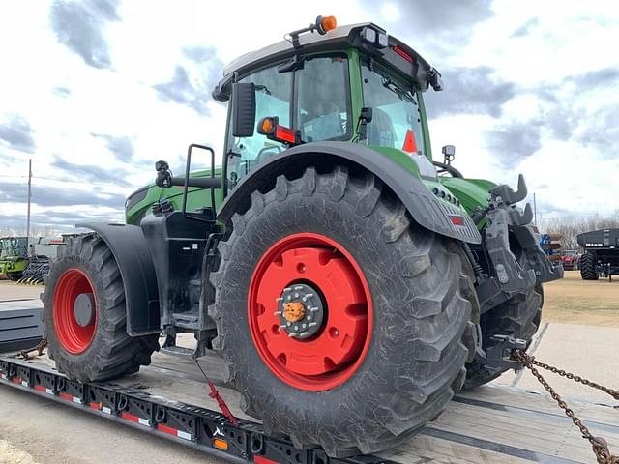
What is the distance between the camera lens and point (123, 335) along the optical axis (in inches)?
167

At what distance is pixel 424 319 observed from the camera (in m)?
2.42

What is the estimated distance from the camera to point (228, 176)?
4258 mm

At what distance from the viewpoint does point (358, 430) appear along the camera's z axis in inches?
99.9

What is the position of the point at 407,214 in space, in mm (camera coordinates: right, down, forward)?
(527, -96, 2623)

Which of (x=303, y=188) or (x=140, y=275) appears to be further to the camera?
(x=140, y=275)

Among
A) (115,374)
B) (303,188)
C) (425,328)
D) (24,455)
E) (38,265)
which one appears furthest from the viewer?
(38,265)

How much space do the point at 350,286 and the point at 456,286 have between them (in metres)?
0.55

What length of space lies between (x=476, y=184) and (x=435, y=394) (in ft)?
8.26

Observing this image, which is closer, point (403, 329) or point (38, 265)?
point (403, 329)

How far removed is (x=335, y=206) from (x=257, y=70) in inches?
72.6

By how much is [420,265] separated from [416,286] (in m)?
0.11

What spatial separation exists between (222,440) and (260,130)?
2.15 m

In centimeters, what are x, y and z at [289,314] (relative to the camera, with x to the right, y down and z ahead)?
(-11, 47, 280)

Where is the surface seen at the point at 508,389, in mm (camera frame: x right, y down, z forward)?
(1769, 1399, 4352)

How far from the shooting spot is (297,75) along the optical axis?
3668mm

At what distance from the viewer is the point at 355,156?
8.84 feet

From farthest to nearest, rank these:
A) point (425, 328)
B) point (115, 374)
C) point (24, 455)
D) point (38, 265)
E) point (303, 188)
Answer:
1. point (38, 265)
2. point (115, 374)
3. point (24, 455)
4. point (303, 188)
5. point (425, 328)

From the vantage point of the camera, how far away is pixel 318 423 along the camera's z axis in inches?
105

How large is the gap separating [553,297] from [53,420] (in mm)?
17790

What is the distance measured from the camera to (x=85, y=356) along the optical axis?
4.38 metres

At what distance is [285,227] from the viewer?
2.92 meters

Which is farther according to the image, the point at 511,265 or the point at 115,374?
the point at 115,374
